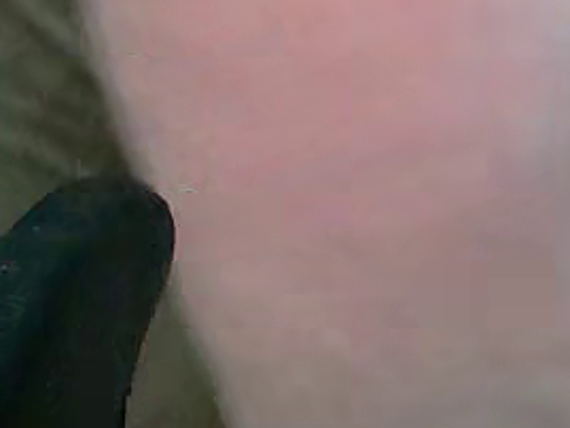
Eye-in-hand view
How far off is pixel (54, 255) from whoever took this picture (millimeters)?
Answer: 77 mm
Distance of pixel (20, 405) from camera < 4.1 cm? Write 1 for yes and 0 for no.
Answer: 0
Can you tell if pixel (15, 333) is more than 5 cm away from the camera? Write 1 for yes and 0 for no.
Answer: 1
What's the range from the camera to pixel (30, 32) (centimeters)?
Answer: 62 cm
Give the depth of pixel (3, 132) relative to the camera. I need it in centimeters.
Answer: 60 cm
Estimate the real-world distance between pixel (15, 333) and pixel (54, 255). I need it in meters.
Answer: 0.01 m
